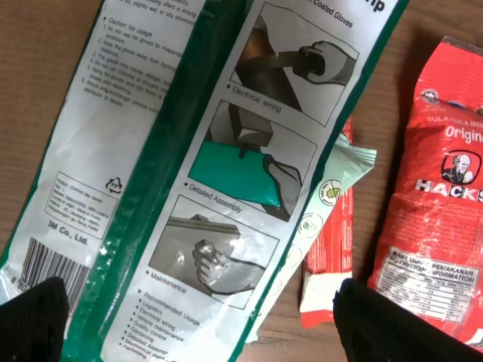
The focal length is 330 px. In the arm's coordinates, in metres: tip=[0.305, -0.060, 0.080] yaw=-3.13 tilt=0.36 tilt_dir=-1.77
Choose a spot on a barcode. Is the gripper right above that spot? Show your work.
Barcode: at (47, 264)
Going straight down, the gripper lands at: (186, 241)
Error right in the picture ≈ -0.070 m
Error up in the picture ≈ -0.016 m
Picture right, in the arm's axes = (cos(yaw), sin(yaw)) = (cos(-3.13), sin(-3.13)) = (-1.000, -0.012)
Picture up, in the arm's axes = (-sin(yaw), cos(yaw)) = (0.012, -1.000)
Move = error right × picture right + error up × picture up = -0.070 × (-1.000, -0.012) + (-0.016) × (0.012, -1.000) = (0.070, 0.017) m
Goal = tip + move = (0.305, -0.060) + (0.070, 0.017) = (0.375, -0.043) m
Length of the move = √(0.070² + 0.017²) = 0.072 m
Lined up (within 0.02 m)? 0.072 ≥ 0.02, so no
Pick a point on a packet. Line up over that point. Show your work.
Packet: at (445, 273)
Going straight down, the gripper lands at: (186, 241)
Error right in the picture ≈ 0.132 m
Error up in the picture ≈ -0.019 m
Picture right, in the arm's axes = (cos(yaw), sin(yaw)) = (cos(-3.13), sin(-3.13)) = (-1.000, -0.012)
Picture up, in the arm's axes = (-sin(yaw), cos(yaw)) = (0.012, -1.000)
Move = error right × picture right + error up × picture up = 0.132 × (-1.000, -0.012) + (-0.019) × (0.012, -1.000) = (-0.132, 0.017) m
Goal = tip + move = (0.305, -0.060) + (-0.132, 0.017) = (0.173, -0.043) m
Length of the move = √((-0.132)² + 0.017²) = 0.133 m
Lined up before the move (within 0.02 m)? 0.133 ≥ 0.02, so no
